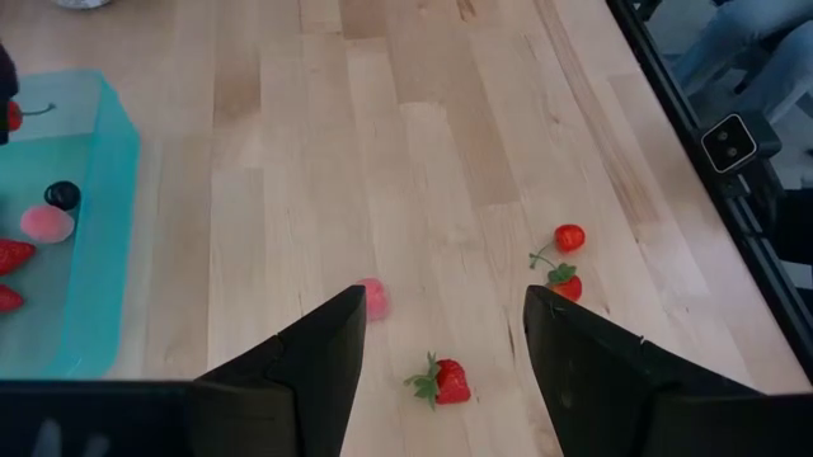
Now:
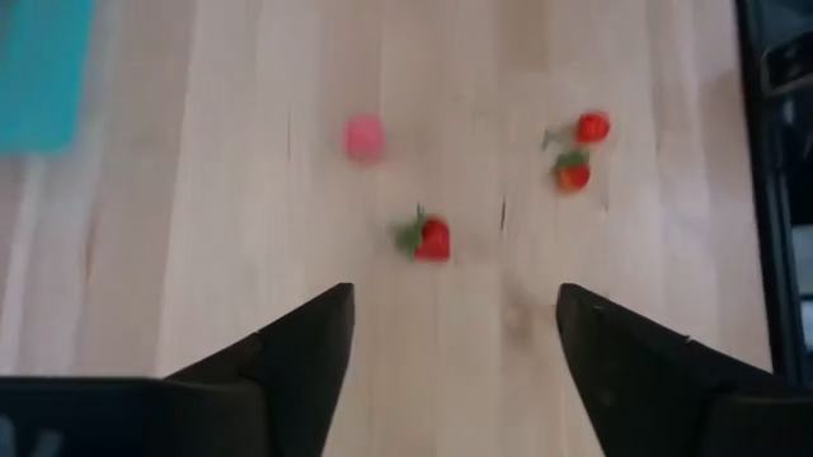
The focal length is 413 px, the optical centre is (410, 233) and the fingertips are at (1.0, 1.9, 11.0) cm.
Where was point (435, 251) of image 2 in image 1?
[454, 393]
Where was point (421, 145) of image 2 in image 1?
[420, 292]
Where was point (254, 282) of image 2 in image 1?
out of view
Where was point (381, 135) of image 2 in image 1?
[384, 292]
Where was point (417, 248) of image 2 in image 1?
[436, 395]
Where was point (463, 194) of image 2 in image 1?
[469, 329]
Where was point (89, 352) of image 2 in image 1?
out of view
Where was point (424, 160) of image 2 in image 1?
[427, 305]
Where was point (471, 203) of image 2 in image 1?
[480, 335]
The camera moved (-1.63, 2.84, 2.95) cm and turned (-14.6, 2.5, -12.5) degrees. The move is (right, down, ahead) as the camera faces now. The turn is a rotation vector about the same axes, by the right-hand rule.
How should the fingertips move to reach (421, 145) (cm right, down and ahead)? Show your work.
In image 1: (420, 292)
Lens distortion: small
Corrected for the turn = (420, 292) rotated by (14.6, -2.5, 12.5) degrees = (401, 186)
Shift in y = 186 − 145 = 41 px
Pixels from centre = 186 − 233 = -47 px
Depth = (focal length × move down − pixels from centre × move ahead) / shift = (413 × 2.84 − (-47) × 2.95) / 41 = (1172.92 − (-138.65)) / 41 = 1311.57 / 41 = 32.0 cm
Right of the camera = (x − centre x) × depth / focal length = (421 − 410) × 32.0 / 413 = 0.9 cm
Down from the camera = (y − centre y) × depth / focal length = (145 − 233) × 32.0 / 413 = -6.8 cm
From the fingertips = (right, down, depth) − fingertips = (0.9, -6.8, 32.0) − (1.0, 1.9, 11.0) = (-0.1, -8.7, 21.0) cm
Between the fingers? no
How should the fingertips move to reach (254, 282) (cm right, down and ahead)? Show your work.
In image 1: out of view, so can't triangulate
Depth ≈ 28.0 cm
Right of the camera = (x − centre x) × depth / focal length = (254 − 410) × 28.0 / 413 = -10.6 cm
Down from the camera = (y − centre y) × depth / focal length = (282 − 233) × 28.0 / 413 = 3.3 cm
From the fingertips = (right, down, depth) − fingertips = (-10.6, 3.3, 28.0) − (1.0, 1.9, 11.0) = (-11.6, 1.4, 17.0) cm
Between the fingers? no
